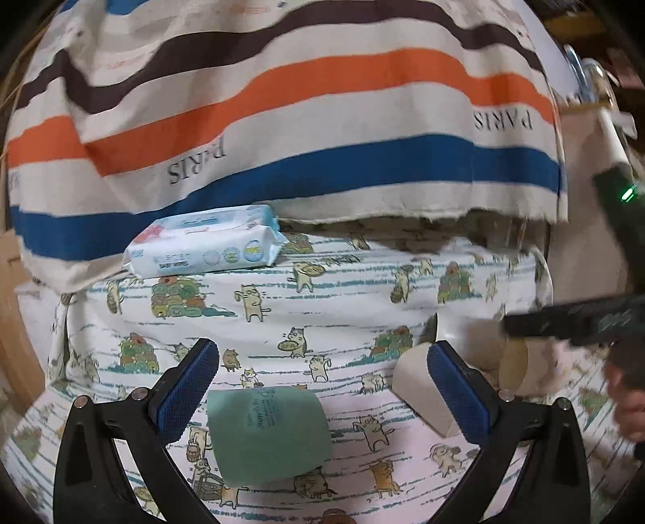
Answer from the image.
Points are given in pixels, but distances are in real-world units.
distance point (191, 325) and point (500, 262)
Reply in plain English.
Looks like 50.2 cm.
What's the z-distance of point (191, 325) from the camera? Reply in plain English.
Maybe 27.7 cm.
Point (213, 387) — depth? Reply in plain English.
I'd say 28.3 cm.
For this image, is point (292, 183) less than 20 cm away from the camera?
no
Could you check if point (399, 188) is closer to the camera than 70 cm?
yes
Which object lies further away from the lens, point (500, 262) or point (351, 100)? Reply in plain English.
Point (500, 262) lies farther out.
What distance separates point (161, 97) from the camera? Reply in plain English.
The camera is 22.8 cm from point (161, 97).
